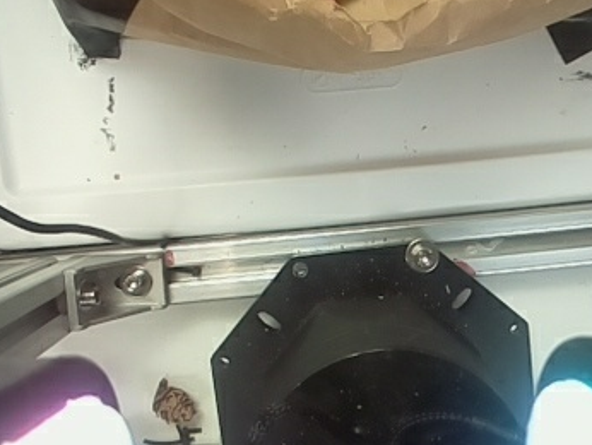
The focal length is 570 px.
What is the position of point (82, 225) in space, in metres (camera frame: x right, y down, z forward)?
(-0.114, 0.002, 0.302)

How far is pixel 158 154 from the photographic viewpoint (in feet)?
0.967

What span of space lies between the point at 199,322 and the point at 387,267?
113 millimetres

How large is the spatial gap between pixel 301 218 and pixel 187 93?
0.087 meters

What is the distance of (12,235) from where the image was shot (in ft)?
1.012

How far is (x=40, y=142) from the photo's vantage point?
0.298 m

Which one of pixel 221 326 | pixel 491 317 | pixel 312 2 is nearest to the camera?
pixel 312 2

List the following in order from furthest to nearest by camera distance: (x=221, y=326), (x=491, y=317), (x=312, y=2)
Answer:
1. (x=221, y=326)
2. (x=491, y=317)
3. (x=312, y=2)

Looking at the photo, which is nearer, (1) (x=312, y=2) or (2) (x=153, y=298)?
(1) (x=312, y=2)

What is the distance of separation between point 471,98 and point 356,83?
58 millimetres

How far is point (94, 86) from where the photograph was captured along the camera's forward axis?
0.293 m

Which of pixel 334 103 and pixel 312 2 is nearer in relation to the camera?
pixel 312 2

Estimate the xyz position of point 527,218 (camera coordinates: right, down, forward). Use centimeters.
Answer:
(11.7, -0.2, 28.1)

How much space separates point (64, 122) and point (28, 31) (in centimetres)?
5.2

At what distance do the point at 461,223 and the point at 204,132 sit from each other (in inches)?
5.48

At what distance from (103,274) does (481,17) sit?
0.214 meters

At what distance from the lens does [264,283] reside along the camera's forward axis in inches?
11.84

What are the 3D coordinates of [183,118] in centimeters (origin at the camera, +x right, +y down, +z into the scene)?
(-5.8, -5.3, 29.1)

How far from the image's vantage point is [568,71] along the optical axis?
0.272 m

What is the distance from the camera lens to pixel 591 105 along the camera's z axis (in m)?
0.274

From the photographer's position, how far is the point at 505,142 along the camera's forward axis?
0.914ft

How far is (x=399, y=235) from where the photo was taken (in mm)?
290
